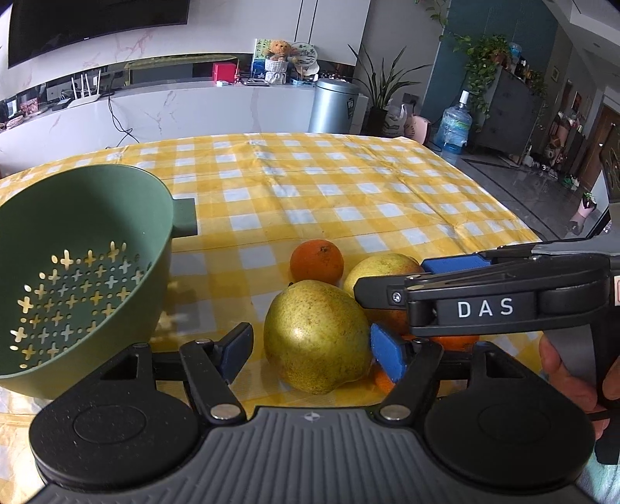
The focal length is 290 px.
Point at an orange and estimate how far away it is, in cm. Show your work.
Position in the image: (317, 259)
Opposite edges: (290, 259), (343, 263)
Size in the image = √((343 - 290)² + (263 - 259)²) = 53 px
Physical size ≈ 4.4 cm
Distance = focal length × physical size / size in the image = 290 × 4.4 / 53 = 24.1 cm
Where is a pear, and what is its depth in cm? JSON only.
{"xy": [317, 331], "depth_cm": 13.8}
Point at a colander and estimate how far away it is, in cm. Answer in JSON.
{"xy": [85, 237], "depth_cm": 21.2}
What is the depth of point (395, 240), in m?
0.320
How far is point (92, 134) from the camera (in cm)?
115.3
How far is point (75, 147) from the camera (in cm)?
114.3
